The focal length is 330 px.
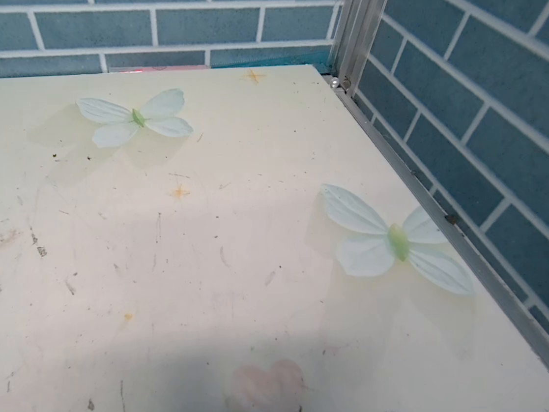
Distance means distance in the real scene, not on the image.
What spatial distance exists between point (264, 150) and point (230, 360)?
7.10 inches

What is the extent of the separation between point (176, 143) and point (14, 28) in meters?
0.227

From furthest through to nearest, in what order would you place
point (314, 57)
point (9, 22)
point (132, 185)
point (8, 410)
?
point (314, 57), point (9, 22), point (132, 185), point (8, 410)

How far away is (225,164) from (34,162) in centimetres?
15.5

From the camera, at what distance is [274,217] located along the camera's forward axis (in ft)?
0.815

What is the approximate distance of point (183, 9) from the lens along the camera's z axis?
375mm

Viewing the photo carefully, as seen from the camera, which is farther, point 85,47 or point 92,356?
point 85,47

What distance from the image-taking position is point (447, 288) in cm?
23.2

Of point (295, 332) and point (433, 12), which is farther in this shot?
point (433, 12)

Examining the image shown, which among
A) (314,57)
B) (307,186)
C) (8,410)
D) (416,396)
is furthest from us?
(314,57)

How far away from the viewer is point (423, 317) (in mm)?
214

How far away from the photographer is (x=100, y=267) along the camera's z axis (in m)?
0.190

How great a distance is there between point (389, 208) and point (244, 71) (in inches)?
8.85

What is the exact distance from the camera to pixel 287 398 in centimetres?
16.3

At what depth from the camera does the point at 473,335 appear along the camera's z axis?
0.698ft

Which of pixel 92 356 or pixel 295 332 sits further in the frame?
pixel 295 332

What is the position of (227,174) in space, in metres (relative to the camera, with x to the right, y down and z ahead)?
(-0.039, -0.023, 0.272)

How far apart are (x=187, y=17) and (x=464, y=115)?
0.953 ft

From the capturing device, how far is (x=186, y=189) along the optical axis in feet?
0.827

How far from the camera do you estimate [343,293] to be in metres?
0.214

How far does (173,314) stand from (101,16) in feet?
1.073

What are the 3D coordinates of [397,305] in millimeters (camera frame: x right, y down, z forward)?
(73, 58, 216)

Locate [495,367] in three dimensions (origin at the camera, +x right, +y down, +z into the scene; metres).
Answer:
(0.119, 0.084, 0.201)
